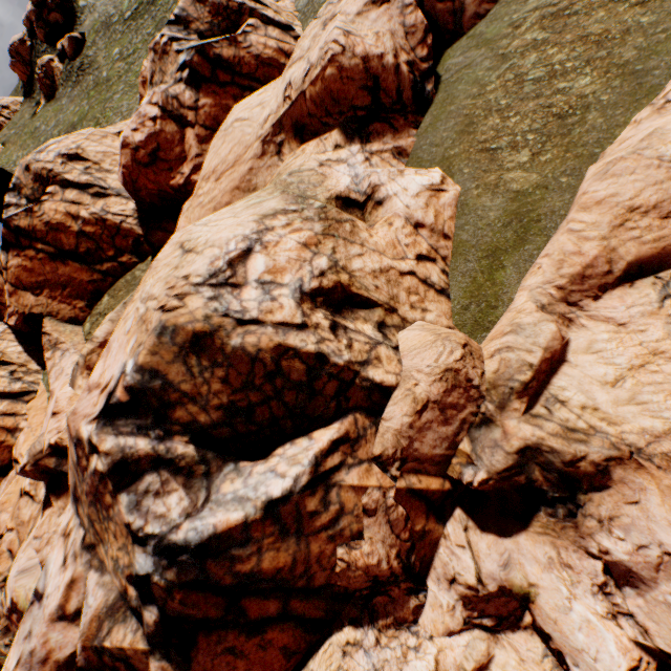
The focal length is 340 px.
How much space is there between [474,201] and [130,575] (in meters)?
14.1

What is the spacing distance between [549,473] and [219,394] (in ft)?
23.8

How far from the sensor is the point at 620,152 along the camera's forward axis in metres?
7.70

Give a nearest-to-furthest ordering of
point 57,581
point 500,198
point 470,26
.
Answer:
point 57,581, point 500,198, point 470,26

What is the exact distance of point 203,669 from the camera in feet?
23.5

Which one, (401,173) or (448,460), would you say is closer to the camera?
(448,460)

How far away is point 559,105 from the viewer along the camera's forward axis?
36.8ft

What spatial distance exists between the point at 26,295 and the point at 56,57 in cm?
5124

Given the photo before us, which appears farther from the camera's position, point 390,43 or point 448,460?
point 390,43

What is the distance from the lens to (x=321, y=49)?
1382cm

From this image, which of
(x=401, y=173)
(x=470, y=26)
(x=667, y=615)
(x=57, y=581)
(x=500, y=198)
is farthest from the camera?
(x=470, y=26)

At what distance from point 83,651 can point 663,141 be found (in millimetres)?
16700

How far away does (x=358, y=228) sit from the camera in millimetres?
10383

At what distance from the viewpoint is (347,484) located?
7285mm

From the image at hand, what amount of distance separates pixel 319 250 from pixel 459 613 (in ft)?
30.2

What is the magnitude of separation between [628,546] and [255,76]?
26792mm

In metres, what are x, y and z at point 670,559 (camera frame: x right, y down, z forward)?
(5.74, 3.84, 5.75)

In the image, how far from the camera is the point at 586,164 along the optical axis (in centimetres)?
1016

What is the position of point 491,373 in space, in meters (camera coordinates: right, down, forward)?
(3.63, 0.89, 7.82)

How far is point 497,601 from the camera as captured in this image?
23.4 feet

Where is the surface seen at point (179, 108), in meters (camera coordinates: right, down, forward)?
(-9.50, -13.85, 20.47)

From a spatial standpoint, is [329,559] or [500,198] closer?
[329,559]

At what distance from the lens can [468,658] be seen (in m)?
7.16
